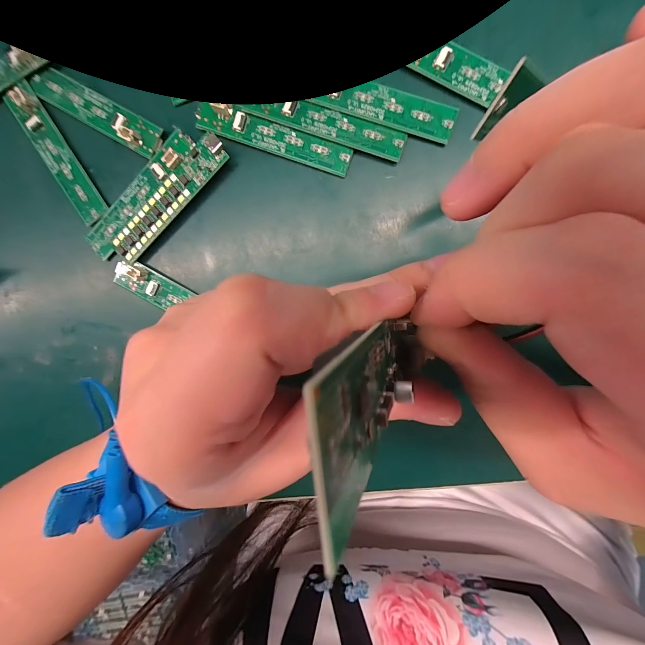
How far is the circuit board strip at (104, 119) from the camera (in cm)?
15.9
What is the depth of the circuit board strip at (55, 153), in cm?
16.4
